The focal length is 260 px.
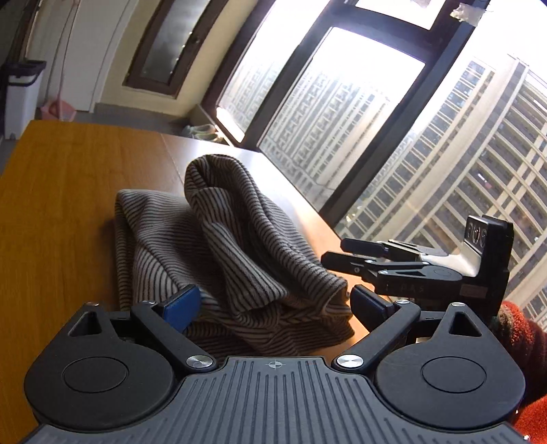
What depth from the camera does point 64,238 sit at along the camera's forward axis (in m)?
0.176

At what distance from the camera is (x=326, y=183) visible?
1184 mm

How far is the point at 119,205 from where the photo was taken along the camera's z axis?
21.6 centimetres

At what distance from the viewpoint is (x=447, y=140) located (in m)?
0.749

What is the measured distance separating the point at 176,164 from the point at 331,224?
838mm

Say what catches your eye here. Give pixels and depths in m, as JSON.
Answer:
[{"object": "striped knit garment", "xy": [218, 252], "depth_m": 0.178}, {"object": "wooden table", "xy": [61, 204], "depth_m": 0.197}]

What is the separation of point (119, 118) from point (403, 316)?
2.007m

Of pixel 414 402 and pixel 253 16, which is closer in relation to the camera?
pixel 414 402

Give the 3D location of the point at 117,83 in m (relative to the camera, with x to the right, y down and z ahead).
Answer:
(-1.118, -1.020, 1.374)

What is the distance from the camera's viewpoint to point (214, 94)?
6.006 ft

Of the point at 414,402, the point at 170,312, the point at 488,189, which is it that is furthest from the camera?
the point at 488,189

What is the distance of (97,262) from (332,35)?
1502mm

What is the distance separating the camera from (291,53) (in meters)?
1.202

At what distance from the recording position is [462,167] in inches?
28.13

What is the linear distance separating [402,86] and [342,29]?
53.6cm

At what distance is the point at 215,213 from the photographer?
0.201m

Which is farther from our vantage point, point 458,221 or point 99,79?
point 99,79

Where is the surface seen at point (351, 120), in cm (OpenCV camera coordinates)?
(37.2, -48.1, 106.8)
